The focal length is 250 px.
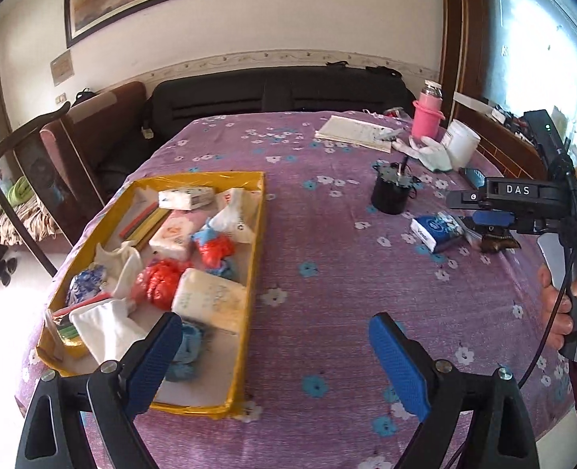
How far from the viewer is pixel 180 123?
1398mm

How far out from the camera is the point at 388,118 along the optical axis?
2.263 ft

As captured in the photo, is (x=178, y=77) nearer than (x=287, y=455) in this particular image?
No

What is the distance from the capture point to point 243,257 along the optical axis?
0.27 metres

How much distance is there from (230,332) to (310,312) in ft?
0.26

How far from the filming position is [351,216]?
340mm

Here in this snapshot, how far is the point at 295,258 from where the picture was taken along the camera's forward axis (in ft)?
0.92

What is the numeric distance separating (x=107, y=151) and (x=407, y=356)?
1608 millimetres

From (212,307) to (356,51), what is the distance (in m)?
1.87

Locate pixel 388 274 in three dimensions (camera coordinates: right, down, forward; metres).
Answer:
(0.116, 0.045, 0.263)

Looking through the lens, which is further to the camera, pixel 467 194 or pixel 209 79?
pixel 209 79

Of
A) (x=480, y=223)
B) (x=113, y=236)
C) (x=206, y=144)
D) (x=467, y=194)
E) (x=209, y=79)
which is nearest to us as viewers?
(x=467, y=194)

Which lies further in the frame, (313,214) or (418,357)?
(313,214)

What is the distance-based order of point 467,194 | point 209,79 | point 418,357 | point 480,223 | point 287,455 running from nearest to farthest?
point 418,357
point 287,455
point 467,194
point 480,223
point 209,79

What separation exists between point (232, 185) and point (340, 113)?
51.8 cm

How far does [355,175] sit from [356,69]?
1.45m

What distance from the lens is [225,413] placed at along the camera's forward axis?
12.6cm

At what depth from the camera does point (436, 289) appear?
9.64 inches

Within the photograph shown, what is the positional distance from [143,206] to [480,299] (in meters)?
0.51

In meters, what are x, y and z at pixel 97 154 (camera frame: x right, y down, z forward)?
(-1.068, -0.472, 1.023)

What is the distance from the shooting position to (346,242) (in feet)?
0.99

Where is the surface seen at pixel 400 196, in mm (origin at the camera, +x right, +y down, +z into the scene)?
(162, -56, 324)

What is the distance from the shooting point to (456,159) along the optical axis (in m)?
0.45
